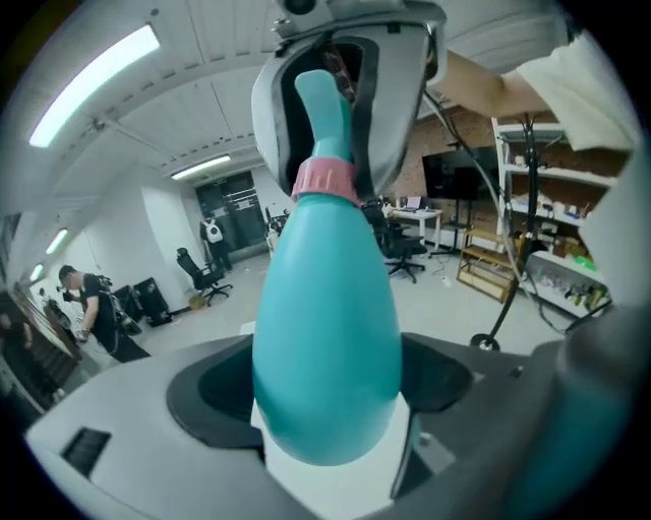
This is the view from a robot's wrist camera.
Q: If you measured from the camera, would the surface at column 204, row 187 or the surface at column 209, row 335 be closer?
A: surface at column 209, row 335
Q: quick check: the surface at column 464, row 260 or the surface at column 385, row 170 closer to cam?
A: surface at column 385, row 170
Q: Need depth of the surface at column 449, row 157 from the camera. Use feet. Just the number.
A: 5.3
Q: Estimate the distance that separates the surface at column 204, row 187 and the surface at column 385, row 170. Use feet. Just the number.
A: 18.0
